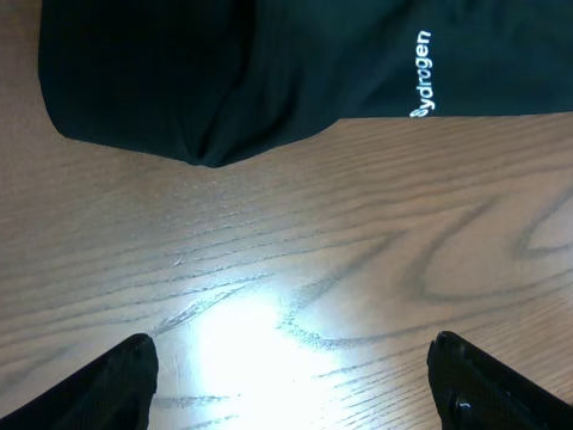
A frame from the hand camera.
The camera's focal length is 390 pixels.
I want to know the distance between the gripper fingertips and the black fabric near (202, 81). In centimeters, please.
16.4 cm.
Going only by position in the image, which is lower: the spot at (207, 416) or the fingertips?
The spot at (207, 416).
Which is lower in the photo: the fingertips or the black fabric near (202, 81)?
The fingertips.
